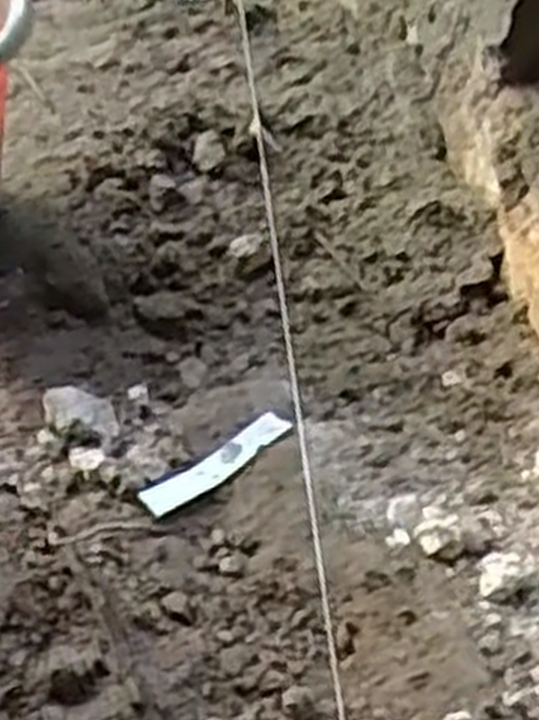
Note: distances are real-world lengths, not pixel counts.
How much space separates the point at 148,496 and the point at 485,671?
0.768ft

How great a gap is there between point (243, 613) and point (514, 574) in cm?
16.8

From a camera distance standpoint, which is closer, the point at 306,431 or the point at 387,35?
the point at 306,431

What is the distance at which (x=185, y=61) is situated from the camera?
3.766 ft

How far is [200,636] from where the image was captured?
689 mm

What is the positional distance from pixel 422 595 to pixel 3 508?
0.877ft

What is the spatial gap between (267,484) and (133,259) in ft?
0.800

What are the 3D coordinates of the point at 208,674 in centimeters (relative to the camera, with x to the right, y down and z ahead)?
(-3.5, 18.1, 66.9)

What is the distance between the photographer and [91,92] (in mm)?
1095

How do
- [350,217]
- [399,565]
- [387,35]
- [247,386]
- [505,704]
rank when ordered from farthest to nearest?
[387,35] → [350,217] → [247,386] → [399,565] → [505,704]

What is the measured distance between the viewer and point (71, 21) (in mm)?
1215

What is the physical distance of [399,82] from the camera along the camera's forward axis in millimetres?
1091

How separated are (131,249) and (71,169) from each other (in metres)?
0.114

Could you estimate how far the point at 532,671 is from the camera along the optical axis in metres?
0.687

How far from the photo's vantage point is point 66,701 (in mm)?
638

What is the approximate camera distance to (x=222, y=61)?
1.154 metres

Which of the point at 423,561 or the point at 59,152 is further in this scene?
the point at 59,152

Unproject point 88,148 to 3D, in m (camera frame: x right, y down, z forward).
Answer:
(-0.155, -0.179, 1.019)

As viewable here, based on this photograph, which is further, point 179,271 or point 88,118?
point 88,118

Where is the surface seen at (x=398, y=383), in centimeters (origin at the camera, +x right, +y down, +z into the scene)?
(9.3, 1.8, 86.4)

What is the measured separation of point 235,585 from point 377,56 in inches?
23.52

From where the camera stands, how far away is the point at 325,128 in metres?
1.071

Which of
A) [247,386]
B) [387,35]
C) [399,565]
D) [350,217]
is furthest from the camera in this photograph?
[387,35]
